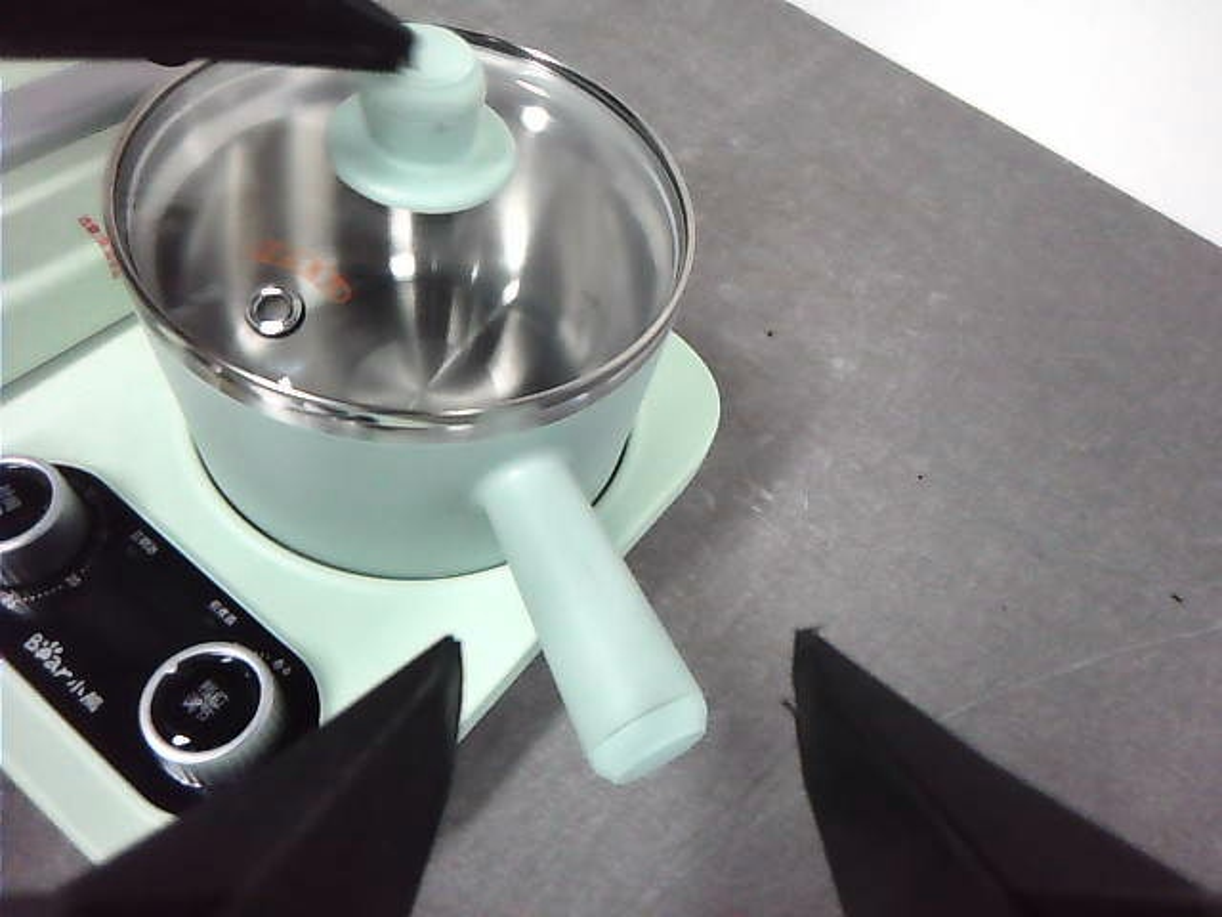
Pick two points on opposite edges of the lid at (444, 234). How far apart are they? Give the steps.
True size ≈ 15.1 cm
Endpoints: (128, 275), (688, 204)
Size in the image = √((688 − 128)² + (275 − 204)²) = 564 px
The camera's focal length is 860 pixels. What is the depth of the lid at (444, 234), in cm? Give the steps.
Depth = focal length × true size ÷ size in the image = 860 × 15.1 ÷ 564 = 23.0 cm
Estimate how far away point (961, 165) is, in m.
0.565
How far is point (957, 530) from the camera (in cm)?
39.9
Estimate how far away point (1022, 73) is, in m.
0.581
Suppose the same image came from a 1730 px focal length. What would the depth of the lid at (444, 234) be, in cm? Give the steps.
Depth = focal length × true size ÷ size in the image = 1730 × 15.1 ÷ 564 = 46.3 cm
